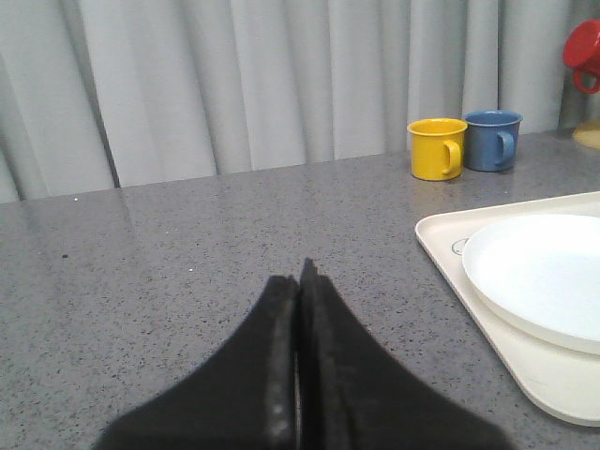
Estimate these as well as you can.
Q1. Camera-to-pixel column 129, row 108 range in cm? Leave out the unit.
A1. 67.8

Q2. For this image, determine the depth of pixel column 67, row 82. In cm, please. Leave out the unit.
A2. 66.0

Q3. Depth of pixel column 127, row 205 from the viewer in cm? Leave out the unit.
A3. 66.1

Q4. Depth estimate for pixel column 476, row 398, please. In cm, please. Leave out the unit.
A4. 29.9

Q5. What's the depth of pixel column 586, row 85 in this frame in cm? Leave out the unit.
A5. 68.2

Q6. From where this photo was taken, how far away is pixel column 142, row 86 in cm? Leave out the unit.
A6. 66.9

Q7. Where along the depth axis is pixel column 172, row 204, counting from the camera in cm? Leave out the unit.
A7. 64.8

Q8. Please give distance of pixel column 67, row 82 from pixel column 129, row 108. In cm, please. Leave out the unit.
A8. 8.8

